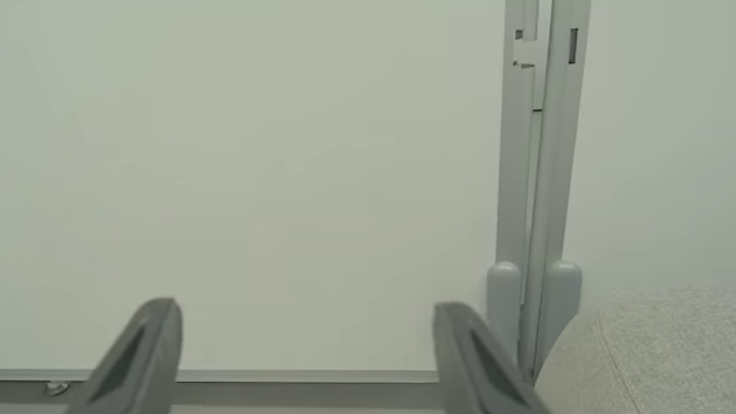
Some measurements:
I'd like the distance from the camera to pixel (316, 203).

0.774m

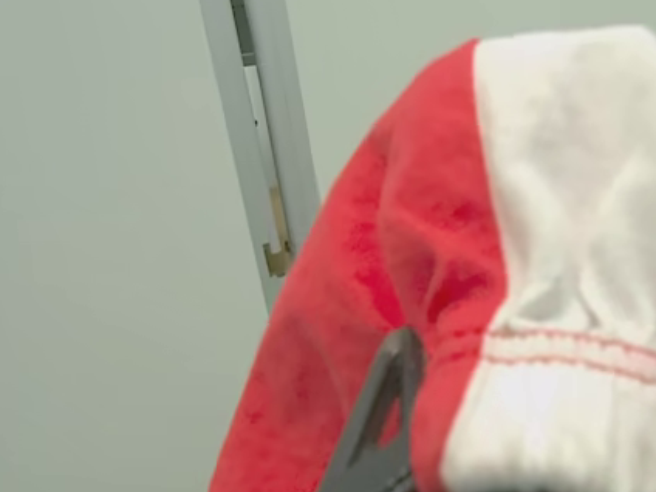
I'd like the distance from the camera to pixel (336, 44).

0.804m

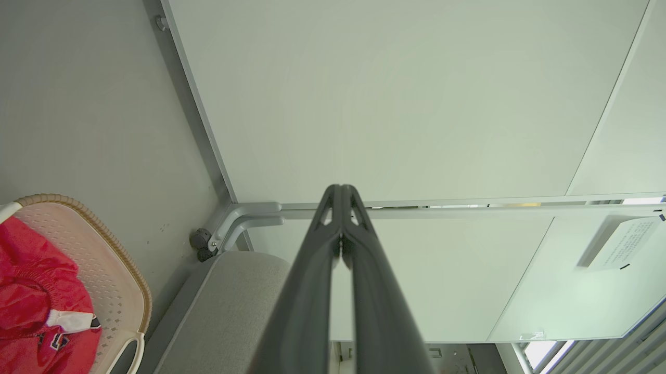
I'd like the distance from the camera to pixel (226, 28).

0.616m

